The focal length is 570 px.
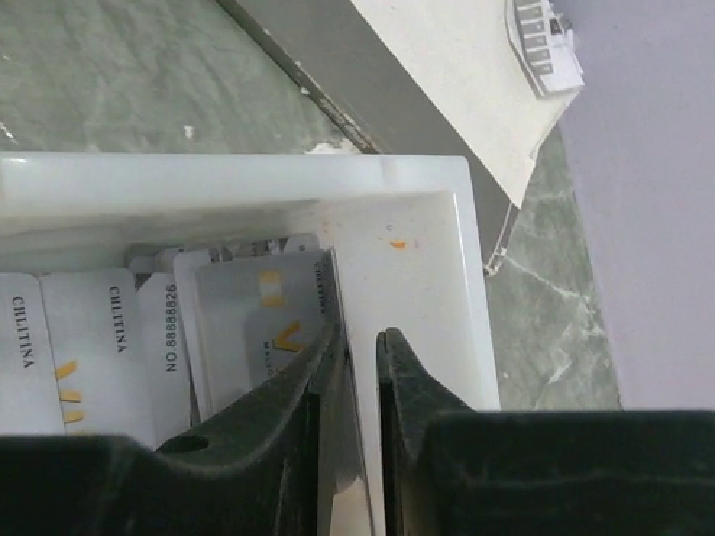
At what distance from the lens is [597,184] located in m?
0.382

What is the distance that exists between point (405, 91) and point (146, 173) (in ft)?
0.559

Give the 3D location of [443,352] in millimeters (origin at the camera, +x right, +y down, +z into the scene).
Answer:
(26, 26, 172)

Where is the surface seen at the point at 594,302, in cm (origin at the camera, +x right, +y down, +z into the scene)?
(16.7, 2.4, 39.5)

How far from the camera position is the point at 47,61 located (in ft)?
0.546

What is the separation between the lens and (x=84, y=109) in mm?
173

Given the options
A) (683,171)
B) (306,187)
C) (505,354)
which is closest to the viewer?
(306,187)

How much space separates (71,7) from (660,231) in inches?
13.63

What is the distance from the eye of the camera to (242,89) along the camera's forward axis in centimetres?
21.1

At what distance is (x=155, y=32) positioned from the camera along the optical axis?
0.189 metres

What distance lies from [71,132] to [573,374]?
319mm

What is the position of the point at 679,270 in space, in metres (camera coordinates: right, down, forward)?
(0.211, 0.001, 0.362)

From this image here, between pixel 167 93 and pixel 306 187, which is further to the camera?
pixel 167 93

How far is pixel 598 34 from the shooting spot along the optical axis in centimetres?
35.2

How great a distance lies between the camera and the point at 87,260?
150 millimetres

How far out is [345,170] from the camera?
5.51 inches

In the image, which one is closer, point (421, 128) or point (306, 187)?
point (306, 187)

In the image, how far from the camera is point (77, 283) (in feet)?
0.482

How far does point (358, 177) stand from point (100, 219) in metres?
0.060

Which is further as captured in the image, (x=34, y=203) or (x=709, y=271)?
(x=709, y=271)

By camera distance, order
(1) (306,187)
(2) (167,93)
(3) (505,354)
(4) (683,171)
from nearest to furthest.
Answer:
(1) (306,187) < (2) (167,93) < (3) (505,354) < (4) (683,171)

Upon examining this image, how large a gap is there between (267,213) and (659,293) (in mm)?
329

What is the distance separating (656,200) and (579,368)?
12.1 cm
